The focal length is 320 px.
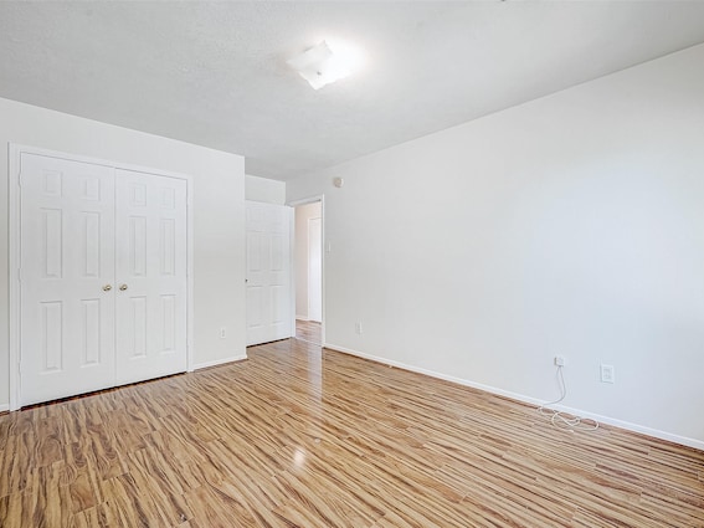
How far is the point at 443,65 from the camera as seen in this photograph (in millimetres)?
2166

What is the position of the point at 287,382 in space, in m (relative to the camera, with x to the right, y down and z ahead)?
(-0.64, 1.19, 3.29)

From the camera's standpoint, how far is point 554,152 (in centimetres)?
253

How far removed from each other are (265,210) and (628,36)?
4.27 meters

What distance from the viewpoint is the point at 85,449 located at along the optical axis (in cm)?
216

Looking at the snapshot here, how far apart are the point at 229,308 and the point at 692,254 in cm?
422

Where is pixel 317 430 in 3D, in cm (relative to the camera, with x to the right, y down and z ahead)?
(-24, 120, 233)

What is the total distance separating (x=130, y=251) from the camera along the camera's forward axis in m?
3.28

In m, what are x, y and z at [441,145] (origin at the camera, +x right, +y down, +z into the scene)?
(0.92, -1.21, 3.28)

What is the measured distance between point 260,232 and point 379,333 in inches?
91.6

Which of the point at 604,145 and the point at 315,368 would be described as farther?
the point at 315,368

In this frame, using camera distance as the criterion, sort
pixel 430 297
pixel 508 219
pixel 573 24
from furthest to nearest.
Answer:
pixel 430 297
pixel 508 219
pixel 573 24

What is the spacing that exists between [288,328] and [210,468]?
3.28 meters

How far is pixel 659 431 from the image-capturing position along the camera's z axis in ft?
6.80

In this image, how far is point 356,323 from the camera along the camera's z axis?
13.7ft

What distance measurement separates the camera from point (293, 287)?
5204 mm

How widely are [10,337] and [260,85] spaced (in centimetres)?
281

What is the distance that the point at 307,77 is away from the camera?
2117mm

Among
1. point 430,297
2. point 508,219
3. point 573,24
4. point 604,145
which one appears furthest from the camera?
point 430,297

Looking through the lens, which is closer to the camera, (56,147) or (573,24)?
(573,24)

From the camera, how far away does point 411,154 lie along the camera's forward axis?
3550 mm

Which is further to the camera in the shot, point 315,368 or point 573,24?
point 315,368

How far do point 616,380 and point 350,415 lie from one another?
196 cm
